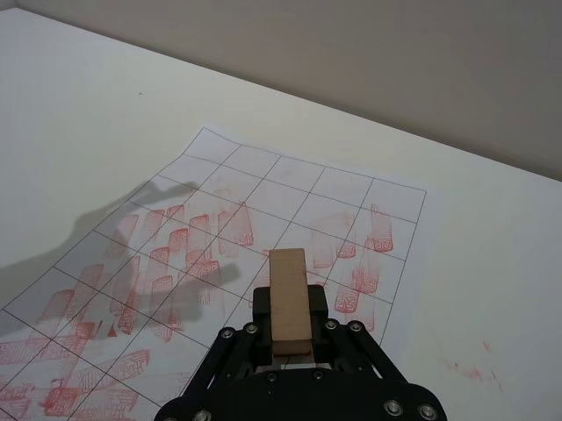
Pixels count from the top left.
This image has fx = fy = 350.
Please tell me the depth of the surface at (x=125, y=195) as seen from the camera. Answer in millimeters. 237 millimeters
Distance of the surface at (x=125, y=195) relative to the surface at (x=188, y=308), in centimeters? 10.2 centimeters
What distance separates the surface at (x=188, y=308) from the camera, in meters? 0.183 meters
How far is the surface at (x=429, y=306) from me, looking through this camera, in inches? 7.3 inches
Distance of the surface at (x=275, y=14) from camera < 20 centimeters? No
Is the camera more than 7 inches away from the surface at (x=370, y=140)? Yes
